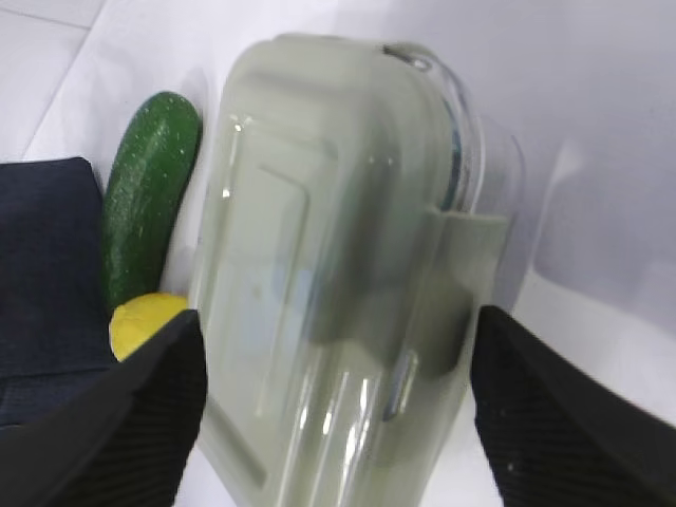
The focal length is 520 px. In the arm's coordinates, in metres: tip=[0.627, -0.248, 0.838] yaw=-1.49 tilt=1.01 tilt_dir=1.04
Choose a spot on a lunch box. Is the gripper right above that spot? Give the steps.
Lunch box: pixel (338, 212)
Spot straight below the gripper: (335, 342)
Error right in the picture: about 0.007 m
Error up in the picture: about 0.029 m
Picture right, in the arm's axes = (cos(yaw), sin(yaw)) = (cos(-1.49), sin(-1.49)) = (0.081, -0.997)
Picture up, in the arm's axes = (-sin(yaw), cos(yaw)) = (0.997, 0.081)
Move = error right * picture right + error up * picture up = 0.007 * (0.081, -0.997) + 0.029 * (0.997, 0.081) = (0.029, -0.005) m
Goal = tip + move = (0.627, -0.248) + (0.029, -0.005) = (0.656, -0.253) m
Distance to move = sqrt(0.029^2 + (-0.005)^2) = 0.029 m
Lined up (within 0.02 m)? 0.029 >= 0.02, so no
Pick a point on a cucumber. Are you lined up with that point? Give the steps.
Cucumber: pixel (149, 196)
Spot straight below the gripper: (335, 342)
Error right in the picture: about -0.214 m
Error up in the picture: about 0.063 m
Picture right, in the arm's axes = (cos(yaw), sin(yaw)) = (cos(-1.49), sin(-1.49)) = (0.081, -0.997)
Picture up, in the arm's axes = (-sin(yaw), cos(yaw)) = (0.997, 0.081)
Move = error right * picture right + error up * picture up = -0.214 * (0.081, -0.997) + 0.063 * (0.997, 0.081) = (0.045, 0.218) m
Goal = tip + move = (0.627, -0.248) + (0.045, 0.218) = (0.672, -0.030) m
Distance to move = sqrt(0.045^2 + 0.218^2) = 0.223 m
Lined up (within 0.02 m)? 0.223 >= 0.02, so no
